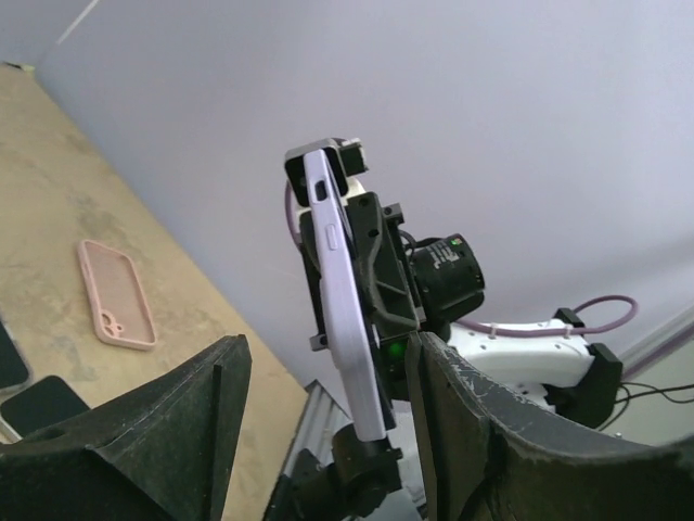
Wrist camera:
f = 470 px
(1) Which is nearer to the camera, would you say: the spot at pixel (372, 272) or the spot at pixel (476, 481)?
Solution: the spot at pixel (476, 481)
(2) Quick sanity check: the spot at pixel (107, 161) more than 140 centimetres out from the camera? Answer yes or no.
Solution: no
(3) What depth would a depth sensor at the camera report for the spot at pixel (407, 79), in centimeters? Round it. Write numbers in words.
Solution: seventy-three centimetres
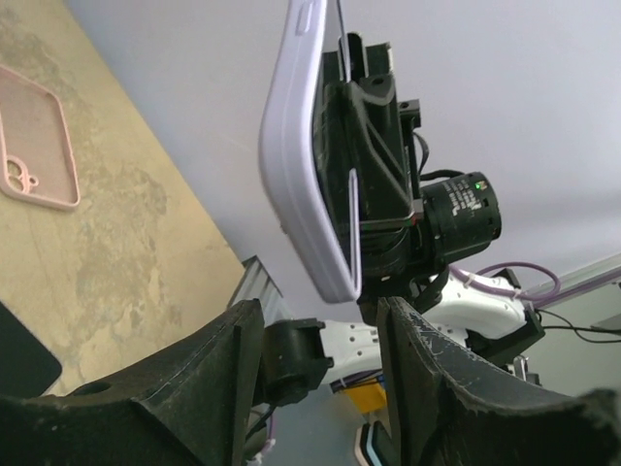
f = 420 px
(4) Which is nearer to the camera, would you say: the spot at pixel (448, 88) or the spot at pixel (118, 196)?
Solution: the spot at pixel (118, 196)
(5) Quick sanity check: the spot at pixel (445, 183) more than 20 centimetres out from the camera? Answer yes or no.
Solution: yes
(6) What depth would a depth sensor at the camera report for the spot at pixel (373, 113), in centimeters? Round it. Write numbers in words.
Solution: twenty-one centimetres
